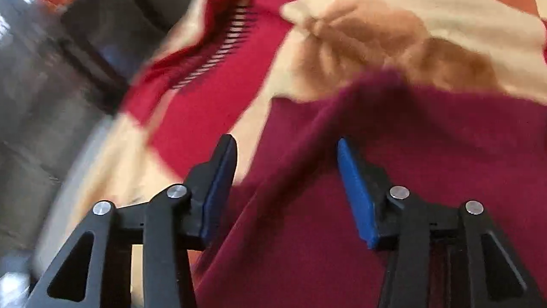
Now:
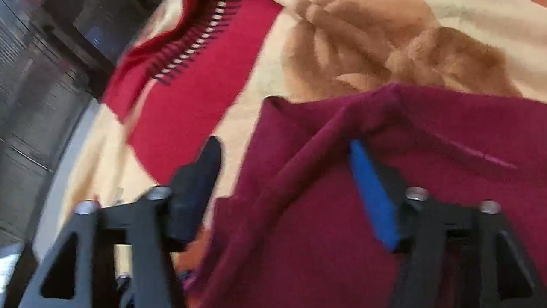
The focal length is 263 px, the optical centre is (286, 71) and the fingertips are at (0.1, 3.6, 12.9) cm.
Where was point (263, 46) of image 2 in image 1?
[275, 58]
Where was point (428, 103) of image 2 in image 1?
[414, 100]
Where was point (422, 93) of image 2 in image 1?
[408, 91]
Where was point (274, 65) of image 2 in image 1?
[284, 74]
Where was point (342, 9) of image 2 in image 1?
[345, 24]
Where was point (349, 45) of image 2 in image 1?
[350, 56]
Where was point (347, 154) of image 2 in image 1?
[336, 152]
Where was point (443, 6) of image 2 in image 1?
[435, 19]
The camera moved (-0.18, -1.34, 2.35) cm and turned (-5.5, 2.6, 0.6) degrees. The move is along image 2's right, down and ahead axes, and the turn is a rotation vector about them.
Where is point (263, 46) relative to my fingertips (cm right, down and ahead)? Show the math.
Same point in image 1: (275, 58)
Lens distortion: too large to triangulate
Estimated depth ≈ 19.9 cm
Right of the camera = (x − centre x) × depth ÷ focal length = (263 − 286) × 19.9 ÷ 263 = -1.7 cm
Down from the camera = (y − centre y) × depth ÷ focal length = (46 − 71) × 19.9 ÷ 263 = -1.9 cm
Offset = (right, down, depth) − fingertips = (-1.7, -1.9, 19.9) − (0.1, 3.6, 12.9) = (-1.8, -5.5, 7.0) cm
Is that point where the fingertips would close? no
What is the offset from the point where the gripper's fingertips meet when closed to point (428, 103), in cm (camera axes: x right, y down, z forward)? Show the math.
Same point in image 1: (414, 100)
Lens distortion: large, but it has little effect on this depth
Corrected for the turn = (414, 100) rotated by (5.5, -2.6, -0.6) degrees = (399, 73)
Shift in y = 73 − 103 = -30 px
Pixels from centre = 73 − 71 = 2 px
Depth = (focal length × move down − pixels from centre × move ahead) ÷ shift = (263 × (-1.34) − 2 × 2.35) ÷ (-30) = (-352.42 − 4.7) ÷ (-30) = -357.12 ÷ (-30) = 11.9 cm
Right of the camera ≈ 7.3 cm
Down from the camera ≈ 1.6 cm
Offset = (right, down, depth) − fingertips = (7.3, 1.6, 11.9) − (0.1, 3.6, 12.9) = (7.2, -2.0, -1.0) cm
Is that point where the fingertips would close? no
